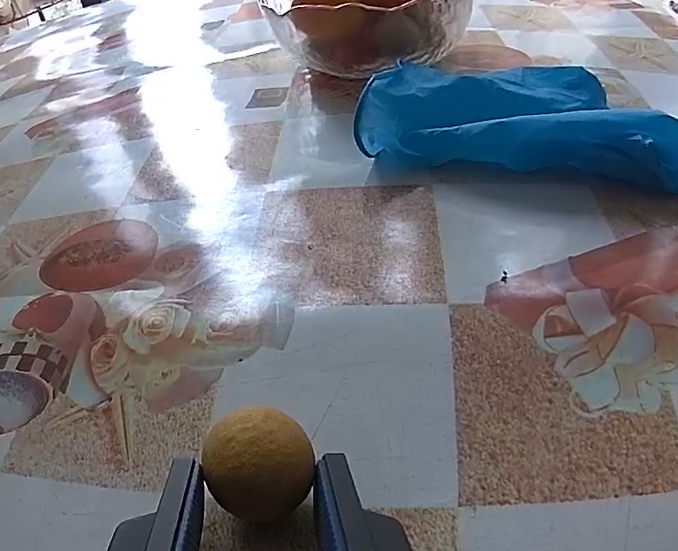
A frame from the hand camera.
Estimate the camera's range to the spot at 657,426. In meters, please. 0.126 meters
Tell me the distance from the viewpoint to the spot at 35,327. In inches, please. 6.8 inches
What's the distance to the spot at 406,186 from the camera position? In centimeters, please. 20.9 centimeters
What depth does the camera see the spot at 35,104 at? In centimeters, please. 34.6 centimeters
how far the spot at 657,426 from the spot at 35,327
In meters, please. 0.203 meters
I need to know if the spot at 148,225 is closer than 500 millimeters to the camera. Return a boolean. true
